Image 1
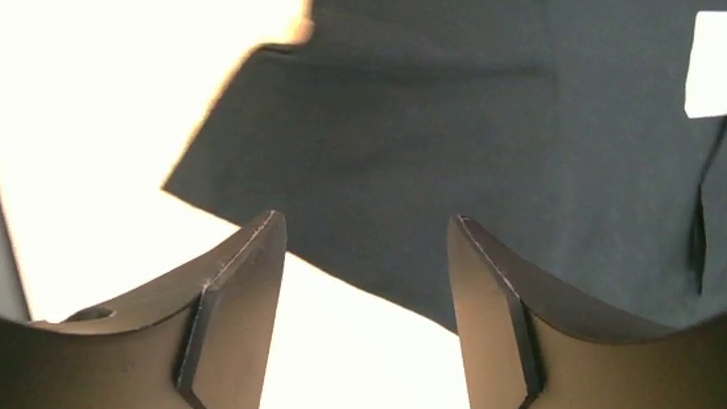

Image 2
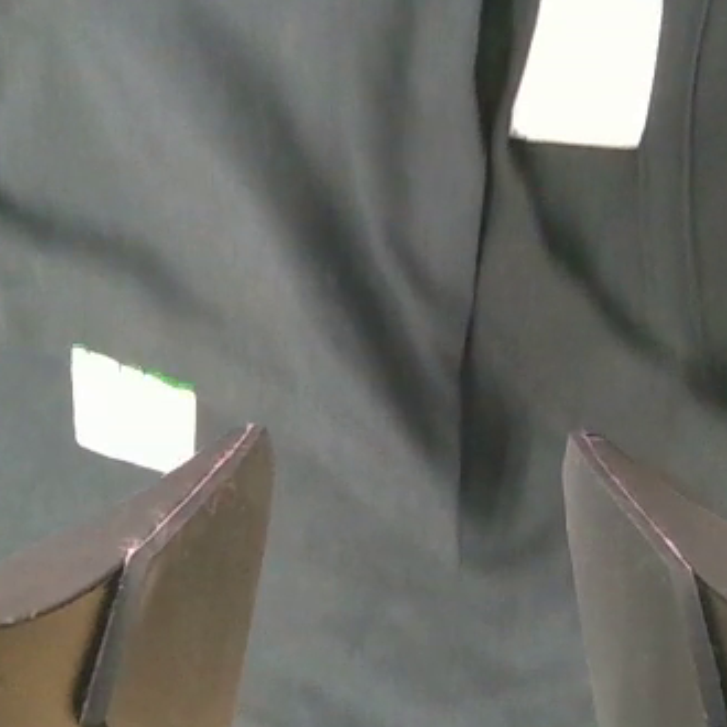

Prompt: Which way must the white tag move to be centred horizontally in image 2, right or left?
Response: left

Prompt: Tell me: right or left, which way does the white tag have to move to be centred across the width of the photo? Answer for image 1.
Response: left

